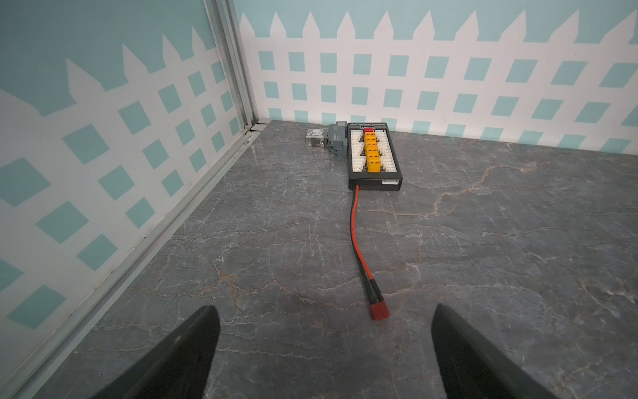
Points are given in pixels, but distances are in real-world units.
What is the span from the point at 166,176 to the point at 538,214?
489 mm

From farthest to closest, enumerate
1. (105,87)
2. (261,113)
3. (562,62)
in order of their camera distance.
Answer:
(261,113)
(562,62)
(105,87)

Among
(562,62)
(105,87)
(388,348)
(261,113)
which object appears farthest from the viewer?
(261,113)

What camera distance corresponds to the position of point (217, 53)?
398 mm

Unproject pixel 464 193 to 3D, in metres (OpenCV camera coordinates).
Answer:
(0.179, 0.000, 0.282)

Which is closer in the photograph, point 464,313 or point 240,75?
point 464,313

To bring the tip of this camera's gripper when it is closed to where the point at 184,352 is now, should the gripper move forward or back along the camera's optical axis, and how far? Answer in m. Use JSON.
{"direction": "back", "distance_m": 0.024}

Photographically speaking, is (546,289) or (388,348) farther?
(546,289)

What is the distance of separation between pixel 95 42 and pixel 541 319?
0.48 m

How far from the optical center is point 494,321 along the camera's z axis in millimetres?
180

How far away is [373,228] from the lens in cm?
24.8

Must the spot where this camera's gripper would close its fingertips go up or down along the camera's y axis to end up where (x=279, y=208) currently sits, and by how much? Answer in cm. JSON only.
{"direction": "up", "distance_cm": 3.3}

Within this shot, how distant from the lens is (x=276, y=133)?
0.40 m

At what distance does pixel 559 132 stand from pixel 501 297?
352 mm

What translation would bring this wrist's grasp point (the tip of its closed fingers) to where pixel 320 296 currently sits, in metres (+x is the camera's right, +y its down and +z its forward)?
(-0.003, 0.035, 0.103)

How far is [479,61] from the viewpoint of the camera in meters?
0.34

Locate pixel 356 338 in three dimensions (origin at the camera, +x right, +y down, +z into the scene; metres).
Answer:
(0.026, 0.106, 0.175)

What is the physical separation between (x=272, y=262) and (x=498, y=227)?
0.25 meters

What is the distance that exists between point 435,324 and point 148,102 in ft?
1.25

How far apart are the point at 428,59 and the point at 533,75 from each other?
6.15 inches

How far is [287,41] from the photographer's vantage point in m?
0.39

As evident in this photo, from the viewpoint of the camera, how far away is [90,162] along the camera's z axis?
24.4cm

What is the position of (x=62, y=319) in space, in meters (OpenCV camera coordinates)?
(-0.246, 0.111, 0.211)

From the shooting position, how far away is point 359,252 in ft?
0.71

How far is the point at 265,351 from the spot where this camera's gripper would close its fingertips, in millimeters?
108

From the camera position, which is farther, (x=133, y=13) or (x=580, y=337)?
(x=133, y=13)

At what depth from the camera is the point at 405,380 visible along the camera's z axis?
0.15m
